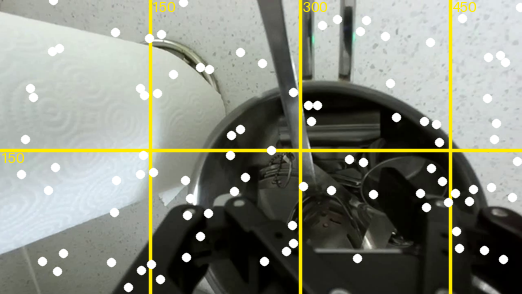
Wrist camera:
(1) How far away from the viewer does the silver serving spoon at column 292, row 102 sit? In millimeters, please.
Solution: 158 mm from the camera.
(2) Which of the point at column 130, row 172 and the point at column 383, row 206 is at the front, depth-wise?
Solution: The point at column 383, row 206.
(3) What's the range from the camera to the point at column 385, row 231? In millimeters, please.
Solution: Approximately 226 mm.
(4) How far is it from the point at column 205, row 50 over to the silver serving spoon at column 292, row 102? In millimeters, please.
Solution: Around 166 mm, point to point.
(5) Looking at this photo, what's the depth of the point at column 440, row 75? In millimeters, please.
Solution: The point at column 440, row 75 sits about 229 mm away.
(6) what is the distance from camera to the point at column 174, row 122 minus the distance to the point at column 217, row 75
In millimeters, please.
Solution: About -69 mm.
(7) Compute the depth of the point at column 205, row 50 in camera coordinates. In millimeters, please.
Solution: It's 290 mm away.
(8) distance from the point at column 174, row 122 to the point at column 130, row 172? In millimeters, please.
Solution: 47 mm
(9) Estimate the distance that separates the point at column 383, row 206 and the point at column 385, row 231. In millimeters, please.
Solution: They're about 80 mm apart.
